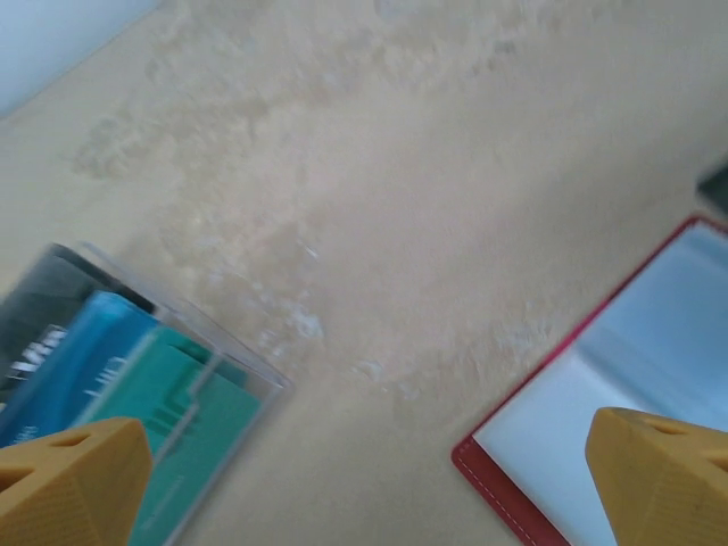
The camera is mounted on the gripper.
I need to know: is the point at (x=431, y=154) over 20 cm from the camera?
yep
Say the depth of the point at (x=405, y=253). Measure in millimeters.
242 mm
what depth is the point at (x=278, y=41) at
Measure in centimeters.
35.9 cm
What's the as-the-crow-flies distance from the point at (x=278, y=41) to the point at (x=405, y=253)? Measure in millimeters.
231 mm
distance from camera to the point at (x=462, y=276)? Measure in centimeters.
22.7 cm
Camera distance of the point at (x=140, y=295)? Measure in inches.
8.6 in
